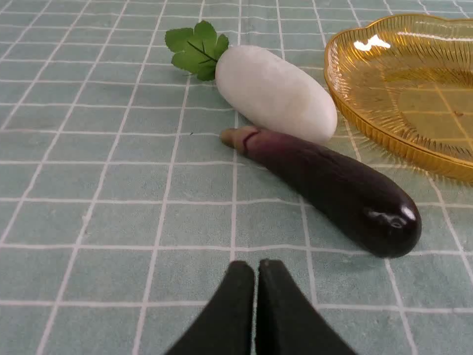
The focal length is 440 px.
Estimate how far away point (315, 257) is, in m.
0.265
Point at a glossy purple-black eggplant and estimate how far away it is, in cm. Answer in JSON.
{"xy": [369, 207], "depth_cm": 25.6}
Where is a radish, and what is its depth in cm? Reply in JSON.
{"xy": [268, 89], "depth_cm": 32.9}
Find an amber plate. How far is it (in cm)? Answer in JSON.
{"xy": [443, 84], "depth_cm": 41.9}
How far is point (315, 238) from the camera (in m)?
0.276
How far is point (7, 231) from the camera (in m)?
0.275
